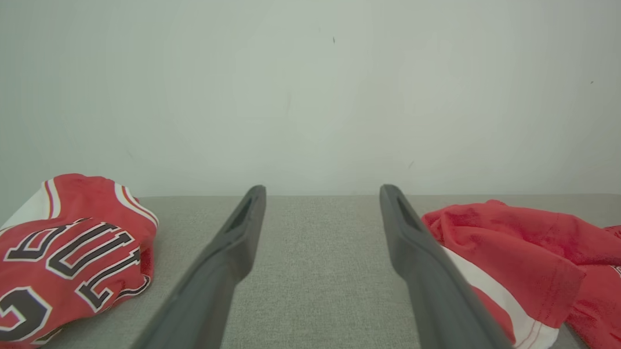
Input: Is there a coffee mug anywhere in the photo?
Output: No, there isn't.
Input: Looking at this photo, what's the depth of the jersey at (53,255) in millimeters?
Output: 209 mm
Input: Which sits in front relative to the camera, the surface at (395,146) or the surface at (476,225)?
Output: The surface at (476,225)
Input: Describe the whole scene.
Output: Two dark gripper fingers reach in over a plain grey surface with a pale, bare wall behind it. A crumpled red garment with white trim lies on each side, and the one on the left has large lettering on it.
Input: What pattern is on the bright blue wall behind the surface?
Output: The wall isn't bright blue; it is a pale, plain greenish white with no pattern apart from a few small marks.
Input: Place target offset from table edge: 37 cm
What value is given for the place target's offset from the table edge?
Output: 37 cm
